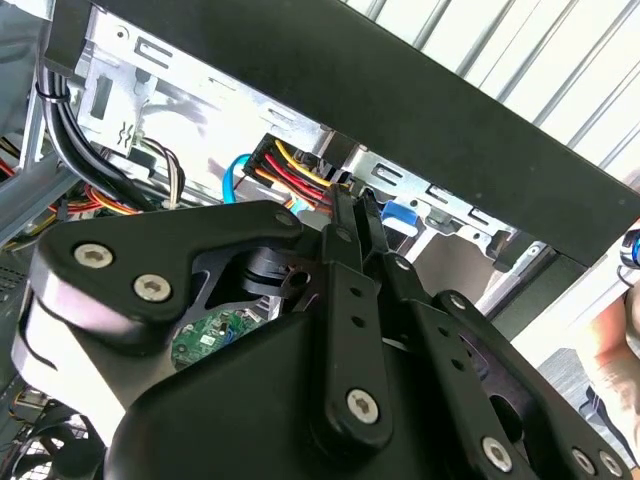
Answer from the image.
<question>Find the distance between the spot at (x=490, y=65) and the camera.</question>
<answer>29.3 centimeters</answer>
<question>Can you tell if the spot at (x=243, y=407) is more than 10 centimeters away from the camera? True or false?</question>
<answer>false</answer>
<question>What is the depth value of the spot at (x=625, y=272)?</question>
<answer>39.9 centimeters</answer>
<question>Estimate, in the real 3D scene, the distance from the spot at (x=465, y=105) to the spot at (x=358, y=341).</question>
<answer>9.9 centimeters</answer>
